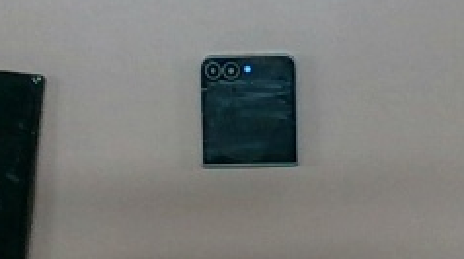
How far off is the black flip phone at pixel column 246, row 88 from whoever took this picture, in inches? 22.3 in.
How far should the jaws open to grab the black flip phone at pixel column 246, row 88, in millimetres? 70 mm.
